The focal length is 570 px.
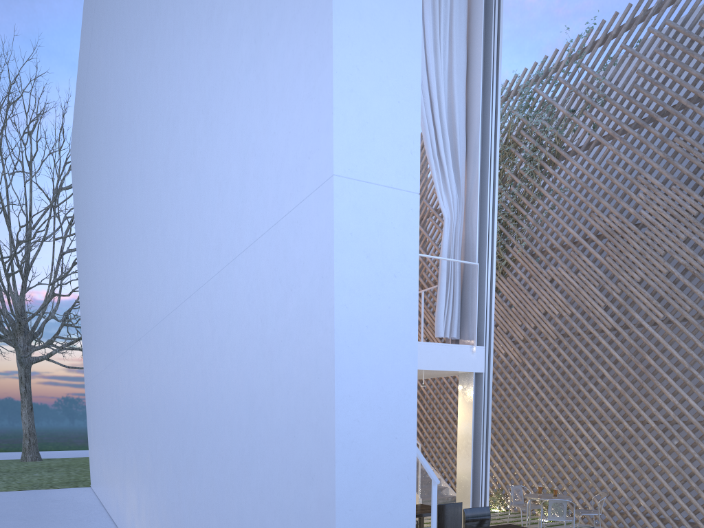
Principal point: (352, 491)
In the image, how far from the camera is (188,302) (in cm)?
210

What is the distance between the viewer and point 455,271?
11.7 ft

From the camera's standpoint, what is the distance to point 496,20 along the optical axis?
3387 millimetres

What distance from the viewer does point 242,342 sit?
5.13 feet

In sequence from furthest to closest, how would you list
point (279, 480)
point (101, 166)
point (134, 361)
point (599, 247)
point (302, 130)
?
point (599, 247)
point (101, 166)
point (134, 361)
point (279, 480)
point (302, 130)

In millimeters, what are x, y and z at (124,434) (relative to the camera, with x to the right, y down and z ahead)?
(-1652, -415, 4101)

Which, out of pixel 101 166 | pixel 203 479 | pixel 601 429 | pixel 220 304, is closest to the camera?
pixel 220 304

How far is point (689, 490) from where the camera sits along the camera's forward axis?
4.34 metres

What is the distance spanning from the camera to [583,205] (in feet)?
20.7

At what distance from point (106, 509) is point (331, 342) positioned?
17.5 feet

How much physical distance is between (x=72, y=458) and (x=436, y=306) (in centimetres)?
1221

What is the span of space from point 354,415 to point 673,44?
495cm

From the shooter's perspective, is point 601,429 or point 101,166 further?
point 601,429

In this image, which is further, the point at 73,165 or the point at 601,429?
the point at 73,165

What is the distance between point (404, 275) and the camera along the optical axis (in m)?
1.13

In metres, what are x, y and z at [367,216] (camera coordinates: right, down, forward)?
(0.03, -0.52, 1.08)

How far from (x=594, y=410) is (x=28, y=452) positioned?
12.1 meters

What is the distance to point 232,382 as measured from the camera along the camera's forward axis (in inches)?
65.9

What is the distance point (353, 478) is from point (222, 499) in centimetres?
84

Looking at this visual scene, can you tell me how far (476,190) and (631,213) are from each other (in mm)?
1810

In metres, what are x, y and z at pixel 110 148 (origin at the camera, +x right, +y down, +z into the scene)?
(-1.61, -2.29, 3.78)

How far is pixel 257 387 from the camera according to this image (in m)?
1.48

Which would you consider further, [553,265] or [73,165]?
[73,165]
